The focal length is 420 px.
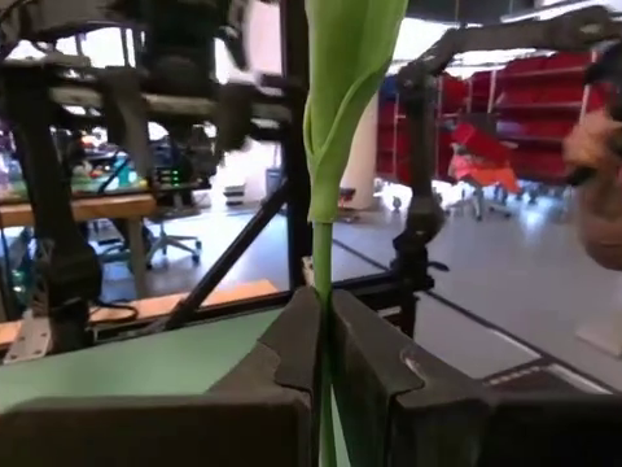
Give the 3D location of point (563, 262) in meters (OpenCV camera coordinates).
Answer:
(1.997, 0.233, 3.437)

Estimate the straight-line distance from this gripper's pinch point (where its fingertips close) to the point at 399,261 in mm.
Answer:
730

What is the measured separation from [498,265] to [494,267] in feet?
0.275

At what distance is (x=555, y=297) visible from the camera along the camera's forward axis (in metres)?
2.809

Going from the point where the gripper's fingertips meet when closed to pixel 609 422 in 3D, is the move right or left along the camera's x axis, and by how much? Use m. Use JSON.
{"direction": "right", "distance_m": 0.022}

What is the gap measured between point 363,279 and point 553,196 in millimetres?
4234

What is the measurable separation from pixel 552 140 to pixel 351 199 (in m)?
2.019

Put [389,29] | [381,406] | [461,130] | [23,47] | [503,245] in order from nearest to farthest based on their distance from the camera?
[381,406]
[389,29]
[23,47]
[503,245]
[461,130]

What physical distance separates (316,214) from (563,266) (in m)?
3.790

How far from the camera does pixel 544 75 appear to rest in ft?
13.524

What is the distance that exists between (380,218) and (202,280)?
3950 mm

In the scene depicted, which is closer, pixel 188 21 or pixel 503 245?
pixel 188 21

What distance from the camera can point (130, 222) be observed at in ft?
6.054

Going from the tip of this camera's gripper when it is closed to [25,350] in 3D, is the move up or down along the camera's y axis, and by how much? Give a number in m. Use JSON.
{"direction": "down", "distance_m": 0.145}

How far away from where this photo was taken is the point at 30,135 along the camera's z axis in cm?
49.5

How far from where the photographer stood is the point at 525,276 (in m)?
3.138

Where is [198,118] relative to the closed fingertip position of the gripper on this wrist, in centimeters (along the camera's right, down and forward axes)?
(-9.0, -10.9, 21.1)

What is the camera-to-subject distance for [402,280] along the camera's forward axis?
811 mm

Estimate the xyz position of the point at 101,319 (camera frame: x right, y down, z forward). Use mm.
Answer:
(-325, 134, 628)

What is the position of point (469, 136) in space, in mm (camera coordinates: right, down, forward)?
(1663, -1014, 4520)

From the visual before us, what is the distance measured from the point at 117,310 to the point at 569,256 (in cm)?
379.8

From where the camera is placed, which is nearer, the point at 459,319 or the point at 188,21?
the point at 188,21

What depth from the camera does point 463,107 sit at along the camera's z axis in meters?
4.486

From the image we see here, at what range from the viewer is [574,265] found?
3.378 metres

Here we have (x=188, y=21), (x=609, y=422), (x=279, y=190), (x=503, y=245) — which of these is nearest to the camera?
(x=609, y=422)

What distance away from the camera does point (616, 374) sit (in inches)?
79.82

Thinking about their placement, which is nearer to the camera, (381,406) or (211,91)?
(381,406)
